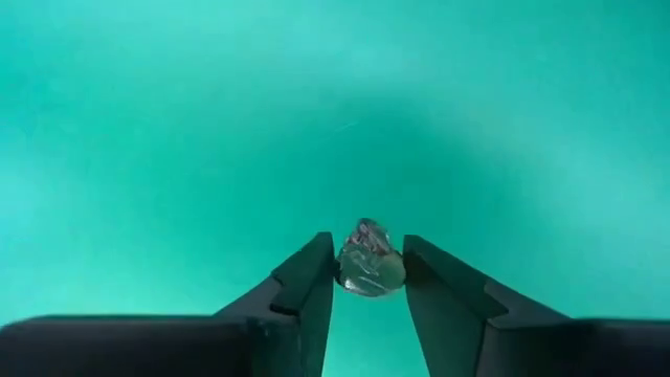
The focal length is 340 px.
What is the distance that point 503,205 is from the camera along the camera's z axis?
136mm

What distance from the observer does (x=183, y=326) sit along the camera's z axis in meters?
0.035

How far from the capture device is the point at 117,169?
172 millimetres

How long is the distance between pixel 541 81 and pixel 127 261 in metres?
0.213

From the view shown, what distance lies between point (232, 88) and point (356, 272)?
10.5 cm

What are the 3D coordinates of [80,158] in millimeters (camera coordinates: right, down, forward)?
(-135, -17, 176)

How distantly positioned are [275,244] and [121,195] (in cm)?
8.7

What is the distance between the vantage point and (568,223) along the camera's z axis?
13.2cm

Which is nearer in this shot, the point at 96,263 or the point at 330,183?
the point at 330,183

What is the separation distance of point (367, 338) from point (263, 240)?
0.068 m

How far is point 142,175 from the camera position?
167 millimetres

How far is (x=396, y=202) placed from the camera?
145 millimetres

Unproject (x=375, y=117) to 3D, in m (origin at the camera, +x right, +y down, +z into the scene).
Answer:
(0.015, -0.031, 0.141)

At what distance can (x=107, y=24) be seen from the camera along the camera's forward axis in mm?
158

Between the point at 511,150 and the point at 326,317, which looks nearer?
the point at 326,317

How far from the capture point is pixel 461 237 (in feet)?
0.465

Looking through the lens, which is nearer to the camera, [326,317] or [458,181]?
[326,317]

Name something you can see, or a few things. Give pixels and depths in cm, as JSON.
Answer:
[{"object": "pale skull trinket", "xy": [369, 260], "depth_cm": 9.1}]
